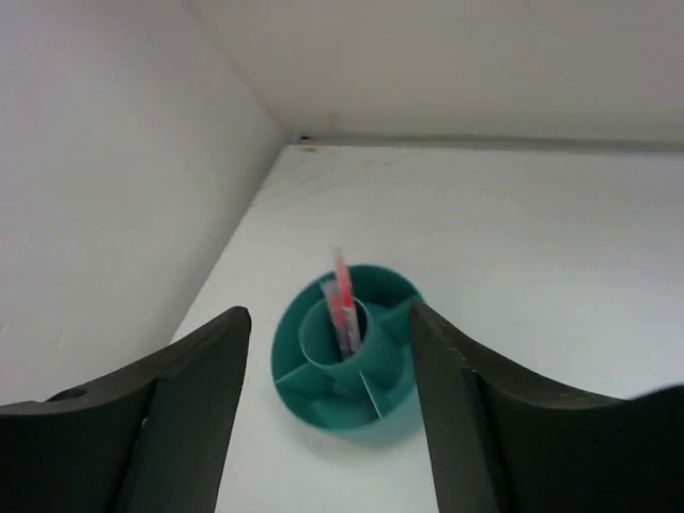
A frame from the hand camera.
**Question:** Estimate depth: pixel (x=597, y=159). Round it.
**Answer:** 46 cm

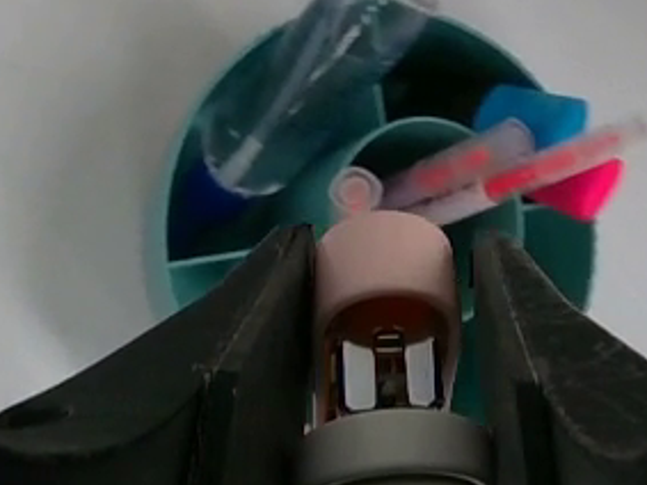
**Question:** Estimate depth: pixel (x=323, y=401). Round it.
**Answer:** 13 cm

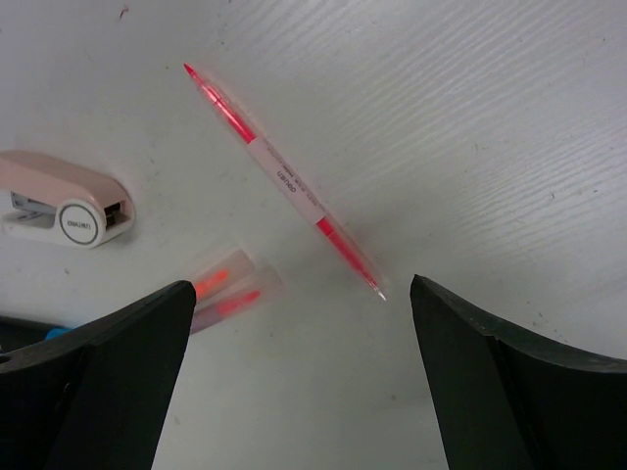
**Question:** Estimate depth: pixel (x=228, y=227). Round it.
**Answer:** 20 cm

